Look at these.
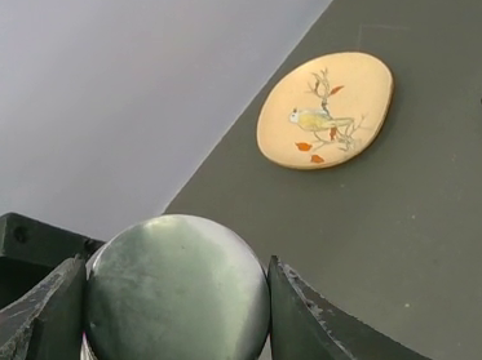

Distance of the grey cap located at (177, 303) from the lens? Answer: I'd say 0.134 meters.
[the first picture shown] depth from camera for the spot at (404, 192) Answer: Roughly 0.626 meters from the viewpoint.
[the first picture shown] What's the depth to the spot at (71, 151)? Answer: The depth is 0.730 meters.
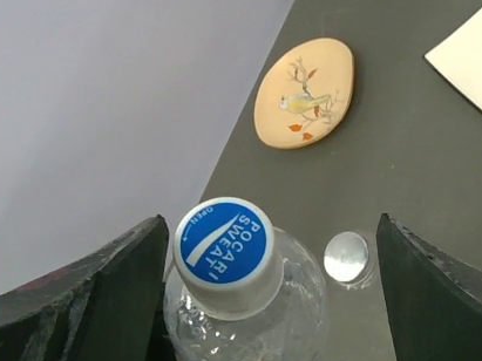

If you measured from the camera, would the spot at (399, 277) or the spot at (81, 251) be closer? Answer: It looks like the spot at (399, 277) is nearer.
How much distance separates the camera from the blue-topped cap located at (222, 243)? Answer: Its depth is about 0.128 meters.
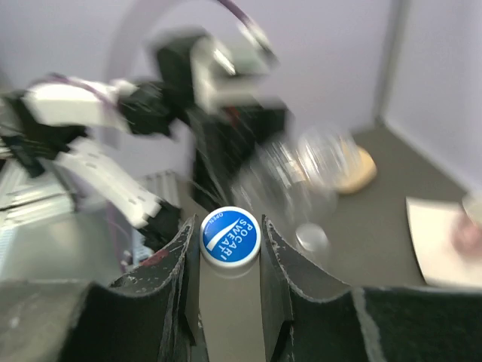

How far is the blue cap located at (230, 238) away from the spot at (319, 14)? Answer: Looks like 0.806 meters.
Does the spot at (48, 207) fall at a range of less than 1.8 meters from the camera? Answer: Yes
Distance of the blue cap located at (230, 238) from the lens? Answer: The blue cap located at (230, 238) sits about 0.129 meters away.
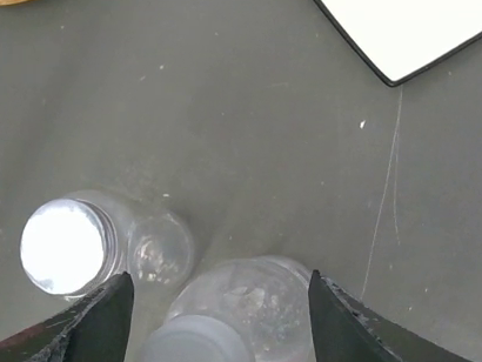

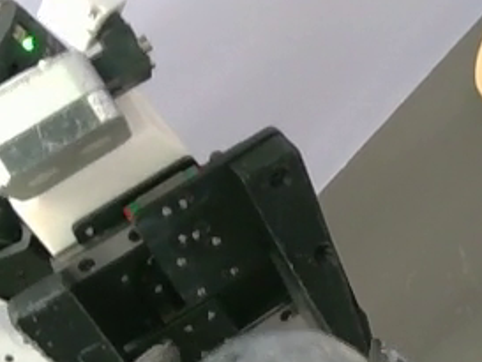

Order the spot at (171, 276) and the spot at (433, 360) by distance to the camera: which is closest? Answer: Should be the spot at (171, 276).
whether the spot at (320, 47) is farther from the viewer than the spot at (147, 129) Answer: Yes
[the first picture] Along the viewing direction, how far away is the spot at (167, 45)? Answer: It's 0.768 meters away.
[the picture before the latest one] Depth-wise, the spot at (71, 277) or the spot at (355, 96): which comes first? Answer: It's the spot at (71, 277).
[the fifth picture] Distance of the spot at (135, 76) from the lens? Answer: 0.217 meters, roughly.
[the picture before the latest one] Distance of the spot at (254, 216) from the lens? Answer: Estimated at 0.352 meters.
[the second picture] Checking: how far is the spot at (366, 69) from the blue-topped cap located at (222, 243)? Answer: ~0.629 meters
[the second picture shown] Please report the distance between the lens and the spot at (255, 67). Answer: 0.918 meters, roughly.
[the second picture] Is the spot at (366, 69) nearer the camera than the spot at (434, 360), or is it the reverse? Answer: The spot at (434, 360) is closer.
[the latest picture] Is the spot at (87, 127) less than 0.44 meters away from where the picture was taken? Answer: Yes
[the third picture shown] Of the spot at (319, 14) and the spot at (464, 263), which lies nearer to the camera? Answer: The spot at (464, 263) is the nearer one.
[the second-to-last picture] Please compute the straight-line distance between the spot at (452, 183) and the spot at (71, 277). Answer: About 0.258 meters, straight-line.
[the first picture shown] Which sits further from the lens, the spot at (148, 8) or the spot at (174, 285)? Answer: My answer is the spot at (148, 8).
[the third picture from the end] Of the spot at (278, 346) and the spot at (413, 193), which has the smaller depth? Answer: The spot at (278, 346) is nearer the lens.
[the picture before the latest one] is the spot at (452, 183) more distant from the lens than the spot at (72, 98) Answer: No
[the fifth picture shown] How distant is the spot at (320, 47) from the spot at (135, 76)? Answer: Around 0.632 meters.
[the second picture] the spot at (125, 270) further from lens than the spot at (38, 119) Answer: No
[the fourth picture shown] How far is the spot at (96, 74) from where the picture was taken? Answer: It's 0.400 meters away.
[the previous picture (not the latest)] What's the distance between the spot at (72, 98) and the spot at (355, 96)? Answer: That's roughly 0.236 meters.
